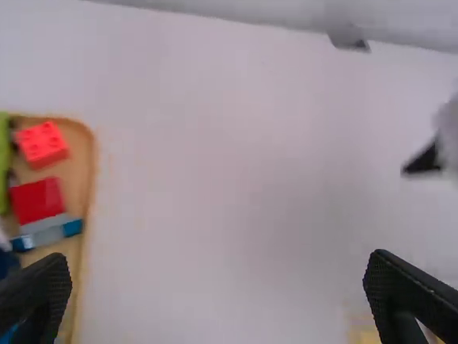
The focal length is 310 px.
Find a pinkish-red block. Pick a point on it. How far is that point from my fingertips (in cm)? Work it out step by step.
Where the fingertips would meet: at (218, 269), depth ≈ 9.5 cm
Pinkish-red block: at (44, 147), depth ≈ 26.0 cm
Forward = object depth - fingertip depth = 26.0 - 9.5 = 16.5 cm
Right of the fingertips ≈ -14.7 cm
Down from the fingertips ≈ -4.2 cm
Distance = √(forward² + right² + down²) = √(16.5² + (-14.7)² + (-4.2)²) = 22.5 cm
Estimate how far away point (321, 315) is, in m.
0.26
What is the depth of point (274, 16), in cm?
46.1
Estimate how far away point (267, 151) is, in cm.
33.4
